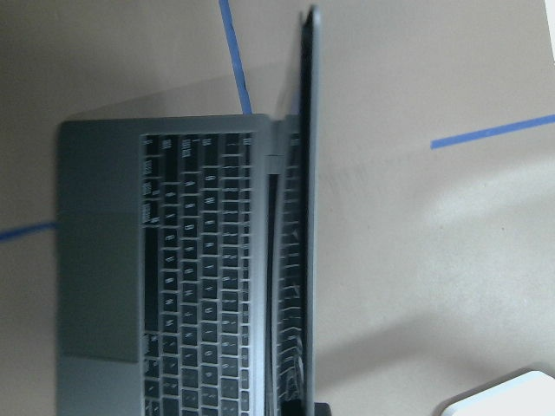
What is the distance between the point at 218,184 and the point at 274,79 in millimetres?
137

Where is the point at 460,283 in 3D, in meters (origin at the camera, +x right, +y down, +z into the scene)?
(0.224, 0.090, 0.493)

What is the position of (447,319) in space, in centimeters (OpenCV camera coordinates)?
(20.6, 13.3, 49.1)

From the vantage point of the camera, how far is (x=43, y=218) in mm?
383

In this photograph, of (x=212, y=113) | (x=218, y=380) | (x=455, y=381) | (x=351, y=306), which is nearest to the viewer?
(x=218, y=380)

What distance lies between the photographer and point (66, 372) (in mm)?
390

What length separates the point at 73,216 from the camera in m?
0.385

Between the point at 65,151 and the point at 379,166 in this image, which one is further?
the point at 379,166

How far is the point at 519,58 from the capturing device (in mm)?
499

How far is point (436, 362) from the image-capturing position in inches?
19.29

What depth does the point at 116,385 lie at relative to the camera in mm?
387

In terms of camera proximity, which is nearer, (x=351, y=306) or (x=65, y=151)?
(x=65, y=151)

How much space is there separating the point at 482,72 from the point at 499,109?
0.051m

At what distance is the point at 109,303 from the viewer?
387 millimetres

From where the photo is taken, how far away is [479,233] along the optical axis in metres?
0.496

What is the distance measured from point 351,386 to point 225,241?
23.9 centimetres

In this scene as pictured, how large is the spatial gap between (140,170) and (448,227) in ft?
1.167

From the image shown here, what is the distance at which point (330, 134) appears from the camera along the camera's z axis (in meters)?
0.446

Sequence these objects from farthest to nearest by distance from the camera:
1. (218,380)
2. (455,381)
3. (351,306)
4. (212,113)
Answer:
(455,381), (351,306), (212,113), (218,380)

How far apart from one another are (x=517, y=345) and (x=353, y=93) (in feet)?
1.260

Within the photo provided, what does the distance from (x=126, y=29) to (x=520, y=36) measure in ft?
1.521

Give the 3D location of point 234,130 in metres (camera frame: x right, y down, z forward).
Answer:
(-0.041, -0.075, 0.378)

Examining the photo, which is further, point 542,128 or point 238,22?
point 542,128
